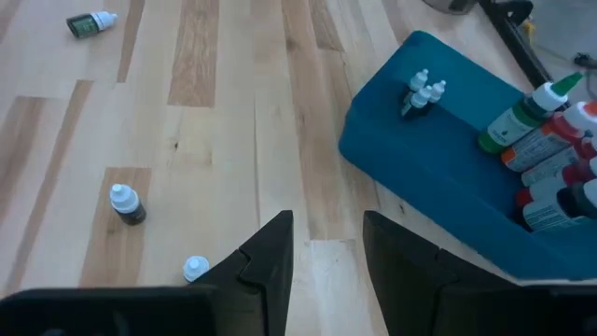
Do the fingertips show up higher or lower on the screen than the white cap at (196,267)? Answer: In the picture, the fingertips appear higher than the white cap at (196,267).
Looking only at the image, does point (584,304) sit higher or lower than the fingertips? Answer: In the image, point (584,304) appears lower than the fingertips.
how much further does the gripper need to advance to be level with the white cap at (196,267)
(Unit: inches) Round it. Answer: 3 inches from the fingertips.
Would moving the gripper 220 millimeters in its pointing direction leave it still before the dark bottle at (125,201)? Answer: No.
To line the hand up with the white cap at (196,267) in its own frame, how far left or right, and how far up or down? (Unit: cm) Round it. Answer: Aligning the claw with the white cap at (196,267) in the tool frame takes 8 centimeters to the left and 7 centimeters down.
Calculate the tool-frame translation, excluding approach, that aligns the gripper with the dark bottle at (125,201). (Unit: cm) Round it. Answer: The sideways and vertical offset from the gripper's axis to the dark bottle at (125,201) is 13 centimeters to the left and 4 centimeters down.
